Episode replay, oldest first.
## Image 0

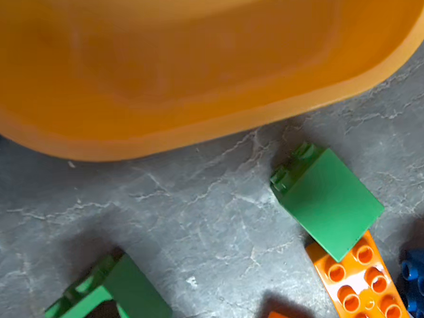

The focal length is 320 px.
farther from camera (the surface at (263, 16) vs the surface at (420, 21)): the surface at (263, 16)
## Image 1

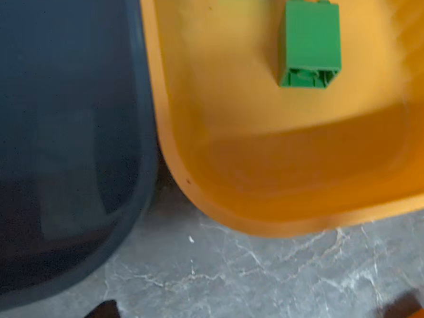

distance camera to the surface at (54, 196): 8.0 inches
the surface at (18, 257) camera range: 7.9 inches
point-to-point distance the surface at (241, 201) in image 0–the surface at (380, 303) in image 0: 3.3 inches
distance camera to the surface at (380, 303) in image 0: 6.0 inches
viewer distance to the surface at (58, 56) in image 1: 8.4 inches
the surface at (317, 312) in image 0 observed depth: 6.9 inches
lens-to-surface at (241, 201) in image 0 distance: 6.7 inches
